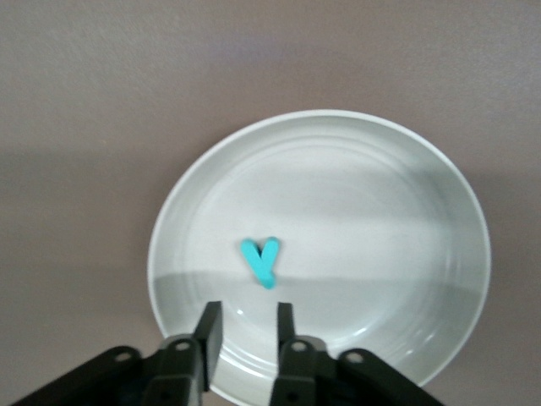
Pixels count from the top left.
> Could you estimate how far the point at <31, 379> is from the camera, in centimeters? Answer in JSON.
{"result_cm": 23.7}
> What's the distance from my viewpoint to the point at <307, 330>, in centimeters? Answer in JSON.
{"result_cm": 22.1}
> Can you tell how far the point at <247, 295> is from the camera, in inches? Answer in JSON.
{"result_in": 8.4}
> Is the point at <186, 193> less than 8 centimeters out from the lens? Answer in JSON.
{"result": false}
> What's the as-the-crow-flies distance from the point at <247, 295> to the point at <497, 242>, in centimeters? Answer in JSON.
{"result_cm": 16.5}
